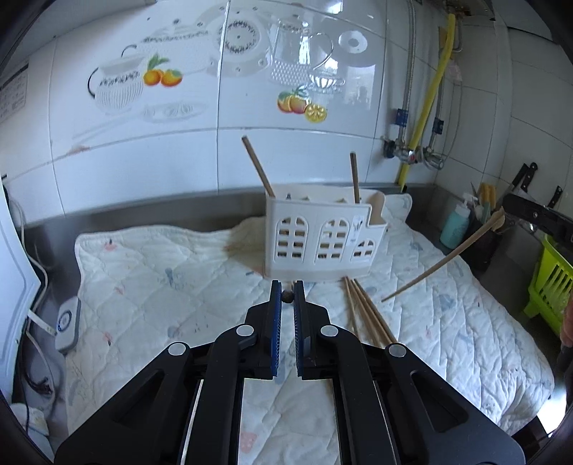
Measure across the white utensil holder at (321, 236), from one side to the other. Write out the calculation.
True span ~ 15.5 cm
Opposite edges: (324, 280), (327, 186)
Span in pixels = sqrt((327 - 324)**2 + (280 - 186)**2) = 94 px
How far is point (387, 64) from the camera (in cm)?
34.4
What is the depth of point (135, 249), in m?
0.318
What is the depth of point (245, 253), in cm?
40.0
